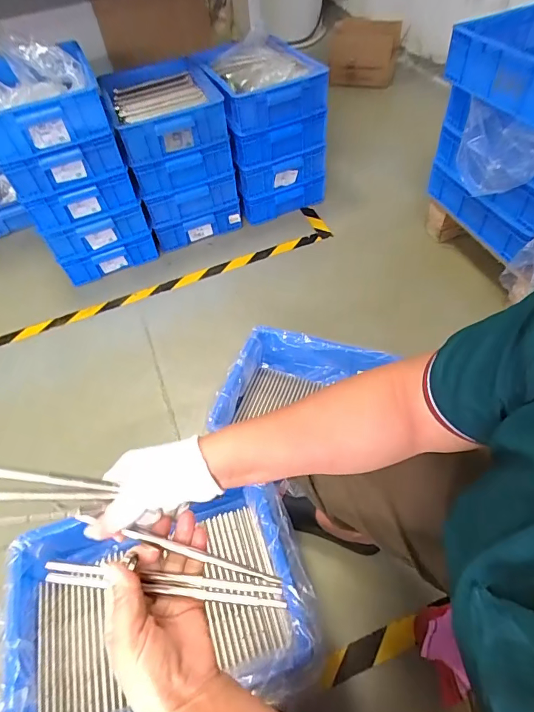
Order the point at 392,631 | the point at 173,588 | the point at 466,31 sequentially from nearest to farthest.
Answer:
the point at 173,588, the point at 392,631, the point at 466,31

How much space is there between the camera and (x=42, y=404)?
97.7cm

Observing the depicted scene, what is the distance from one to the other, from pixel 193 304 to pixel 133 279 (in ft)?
0.73

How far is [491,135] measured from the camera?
3.022 ft

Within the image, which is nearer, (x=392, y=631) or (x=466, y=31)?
(x=392, y=631)

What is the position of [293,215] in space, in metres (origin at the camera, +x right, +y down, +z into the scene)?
(0.090, -0.481, 1.416)

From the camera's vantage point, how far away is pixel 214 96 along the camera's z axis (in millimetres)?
1058

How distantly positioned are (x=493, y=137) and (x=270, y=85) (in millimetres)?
573

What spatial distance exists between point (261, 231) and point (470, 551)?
4.195ft

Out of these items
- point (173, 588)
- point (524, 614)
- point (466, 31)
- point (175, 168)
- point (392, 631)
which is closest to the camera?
point (524, 614)

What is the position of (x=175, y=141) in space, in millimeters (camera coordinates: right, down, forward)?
(-242, -565, 1088)

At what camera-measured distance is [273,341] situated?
100.9cm

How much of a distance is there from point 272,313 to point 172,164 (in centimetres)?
50.3

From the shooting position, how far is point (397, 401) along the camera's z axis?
1.247 ft

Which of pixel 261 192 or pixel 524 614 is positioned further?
pixel 261 192

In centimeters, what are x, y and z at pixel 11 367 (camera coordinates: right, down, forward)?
(-70.0, 3.1, 113.3)

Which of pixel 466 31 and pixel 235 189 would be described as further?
pixel 235 189

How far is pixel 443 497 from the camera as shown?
438mm

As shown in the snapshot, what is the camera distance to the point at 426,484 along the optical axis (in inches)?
17.11

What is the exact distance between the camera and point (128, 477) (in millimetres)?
380

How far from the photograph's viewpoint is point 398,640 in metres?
0.70

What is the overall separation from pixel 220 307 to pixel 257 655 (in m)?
0.93

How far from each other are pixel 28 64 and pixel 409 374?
3.827 feet
